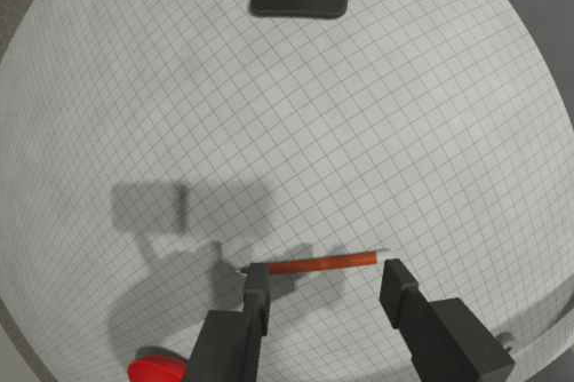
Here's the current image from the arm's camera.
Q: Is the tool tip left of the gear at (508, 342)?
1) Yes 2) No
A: 1
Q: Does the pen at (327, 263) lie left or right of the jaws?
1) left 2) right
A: 2
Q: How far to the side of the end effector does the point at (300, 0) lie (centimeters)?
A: left: 1.1 cm
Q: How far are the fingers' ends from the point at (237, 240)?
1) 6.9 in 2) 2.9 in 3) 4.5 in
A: 3
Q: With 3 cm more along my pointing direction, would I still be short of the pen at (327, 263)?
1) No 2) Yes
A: 2
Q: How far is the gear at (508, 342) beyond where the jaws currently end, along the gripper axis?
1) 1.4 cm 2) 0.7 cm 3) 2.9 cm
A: 3
